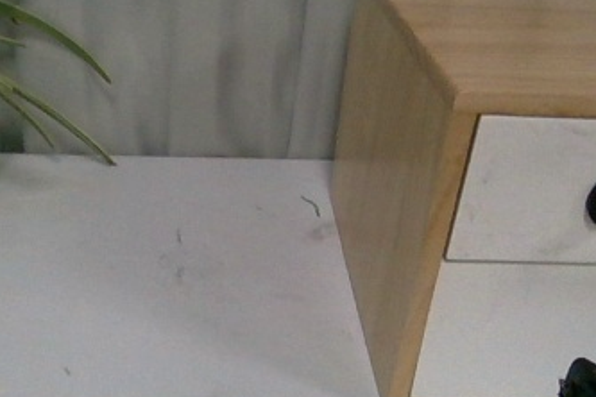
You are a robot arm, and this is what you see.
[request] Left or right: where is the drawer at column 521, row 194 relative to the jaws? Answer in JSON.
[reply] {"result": "right"}
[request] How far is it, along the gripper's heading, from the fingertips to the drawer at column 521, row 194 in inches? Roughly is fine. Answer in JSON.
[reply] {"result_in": 9}
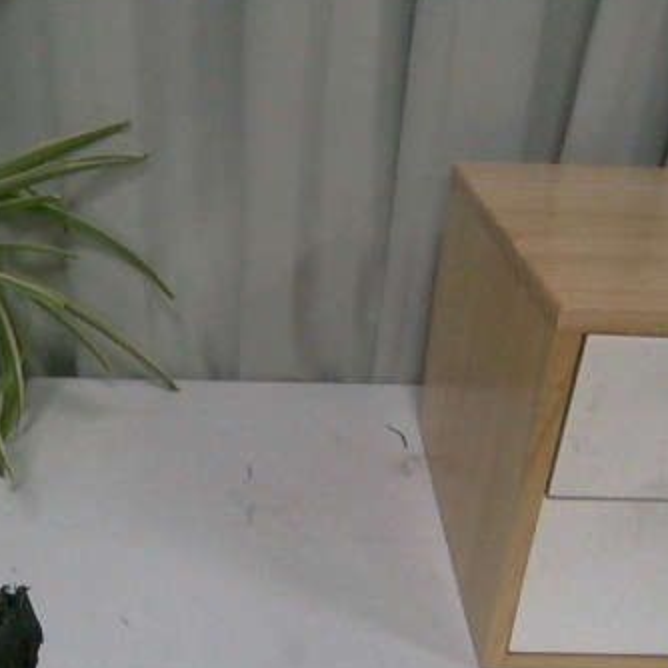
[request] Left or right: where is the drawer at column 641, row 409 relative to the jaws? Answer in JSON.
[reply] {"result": "right"}
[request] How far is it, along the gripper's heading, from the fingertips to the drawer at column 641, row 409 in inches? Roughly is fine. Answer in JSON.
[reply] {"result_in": 9}
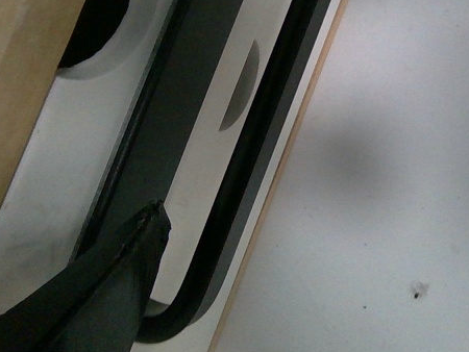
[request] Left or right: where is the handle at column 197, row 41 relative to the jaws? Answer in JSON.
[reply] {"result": "left"}
